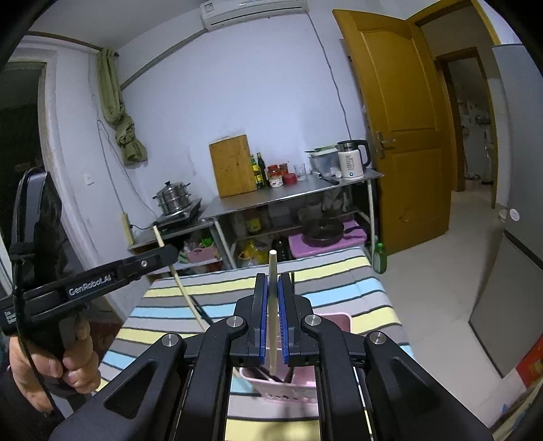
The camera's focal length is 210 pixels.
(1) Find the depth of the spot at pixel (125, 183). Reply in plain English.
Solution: Maybe 1.369 m.
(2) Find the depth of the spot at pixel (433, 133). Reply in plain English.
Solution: Maybe 1.129 m.
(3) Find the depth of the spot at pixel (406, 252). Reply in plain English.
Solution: Maybe 1.488 m.
